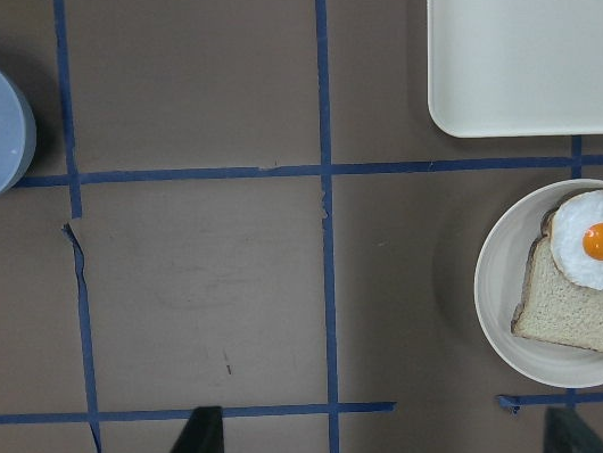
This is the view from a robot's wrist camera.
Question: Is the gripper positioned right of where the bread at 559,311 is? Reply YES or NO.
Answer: NO

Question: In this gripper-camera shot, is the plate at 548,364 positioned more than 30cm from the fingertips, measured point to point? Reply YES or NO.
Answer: YES

